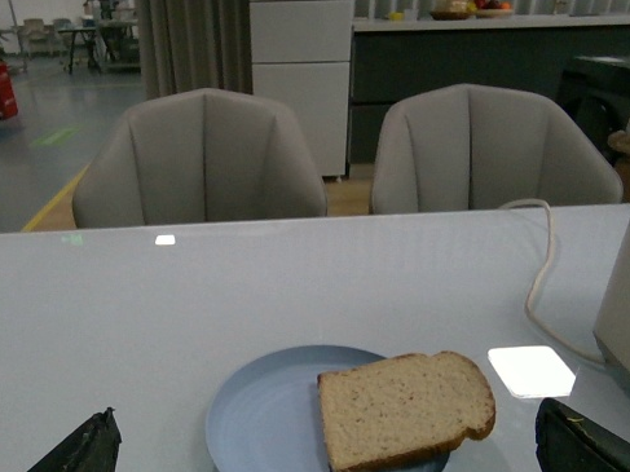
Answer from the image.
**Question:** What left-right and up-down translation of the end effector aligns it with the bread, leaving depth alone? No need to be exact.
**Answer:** right by 4 in, then down by 8 in

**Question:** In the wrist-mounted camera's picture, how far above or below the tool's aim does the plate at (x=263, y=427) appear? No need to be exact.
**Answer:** down by 10 in

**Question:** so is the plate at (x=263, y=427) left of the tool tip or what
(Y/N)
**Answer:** Y

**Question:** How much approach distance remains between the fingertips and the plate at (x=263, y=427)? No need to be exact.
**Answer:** 10 in

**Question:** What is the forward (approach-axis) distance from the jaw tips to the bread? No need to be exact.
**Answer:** 9 in

